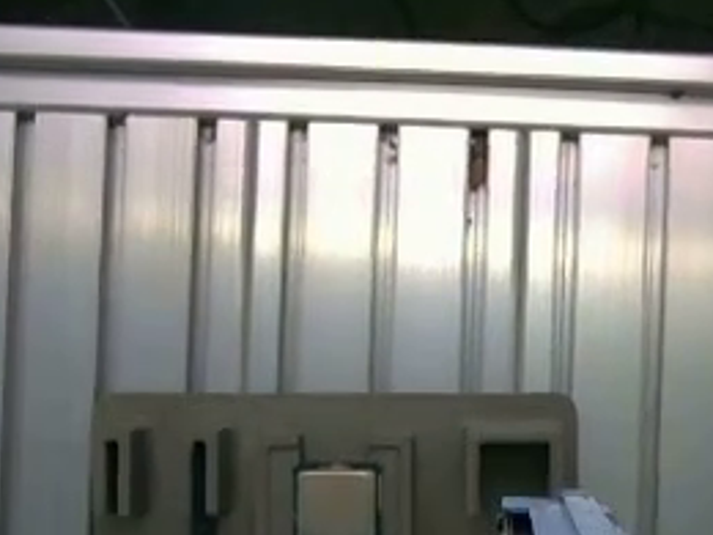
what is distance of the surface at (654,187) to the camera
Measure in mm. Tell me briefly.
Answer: The surface at (654,187) is at a depth of 481mm.
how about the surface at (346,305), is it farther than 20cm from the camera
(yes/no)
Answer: yes
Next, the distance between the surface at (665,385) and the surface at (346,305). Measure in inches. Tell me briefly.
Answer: The Euclidean distance from the surface at (665,385) to the surface at (346,305) measures 5.7in.
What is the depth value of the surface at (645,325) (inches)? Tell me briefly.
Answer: The depth of the surface at (645,325) is 18.6in.
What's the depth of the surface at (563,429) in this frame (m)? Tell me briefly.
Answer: The range from the camera to the surface at (563,429) is 0.460m.
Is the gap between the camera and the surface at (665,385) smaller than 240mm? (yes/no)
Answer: no
